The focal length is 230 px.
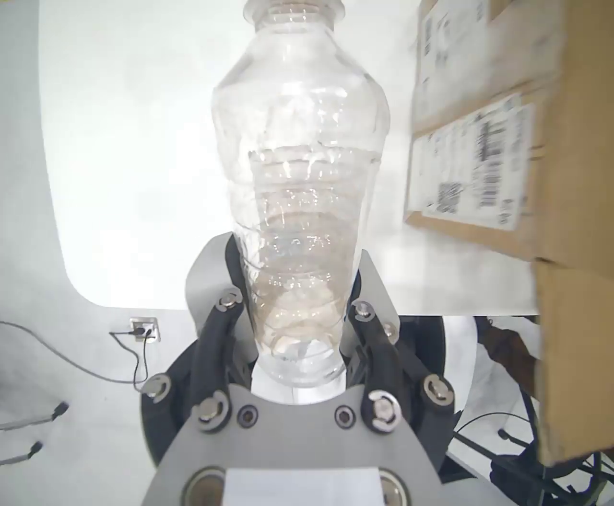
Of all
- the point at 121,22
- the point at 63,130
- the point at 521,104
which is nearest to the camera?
the point at 521,104

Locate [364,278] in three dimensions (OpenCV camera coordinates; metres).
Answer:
(0.031, 0.011, 0.108)

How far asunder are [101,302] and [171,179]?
190mm

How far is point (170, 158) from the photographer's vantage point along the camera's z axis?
0.244m

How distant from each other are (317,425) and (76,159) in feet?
1.127

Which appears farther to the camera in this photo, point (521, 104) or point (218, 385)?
point (521, 104)

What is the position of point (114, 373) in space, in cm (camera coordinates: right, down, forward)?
(-86.8, 55.6, 101.9)

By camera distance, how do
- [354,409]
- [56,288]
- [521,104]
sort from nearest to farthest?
1. [354,409]
2. [521,104]
3. [56,288]

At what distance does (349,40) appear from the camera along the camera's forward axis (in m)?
0.222

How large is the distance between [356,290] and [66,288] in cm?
129.0

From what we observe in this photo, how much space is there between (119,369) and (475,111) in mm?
1440

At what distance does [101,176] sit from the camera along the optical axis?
0.244 metres

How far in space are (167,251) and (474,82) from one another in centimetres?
33.6

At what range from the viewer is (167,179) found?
250 mm

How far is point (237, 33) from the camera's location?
21.4 cm

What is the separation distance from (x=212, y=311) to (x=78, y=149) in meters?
0.291

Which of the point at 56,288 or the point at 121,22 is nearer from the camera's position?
the point at 121,22

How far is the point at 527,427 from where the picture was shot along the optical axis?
131.3cm

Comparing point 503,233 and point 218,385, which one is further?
point 503,233

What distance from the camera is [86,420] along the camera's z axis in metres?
1.084

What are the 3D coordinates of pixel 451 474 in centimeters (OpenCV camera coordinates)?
(33.7, 48.9, 46.2)

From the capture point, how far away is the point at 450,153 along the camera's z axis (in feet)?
0.618

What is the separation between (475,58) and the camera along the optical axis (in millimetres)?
154
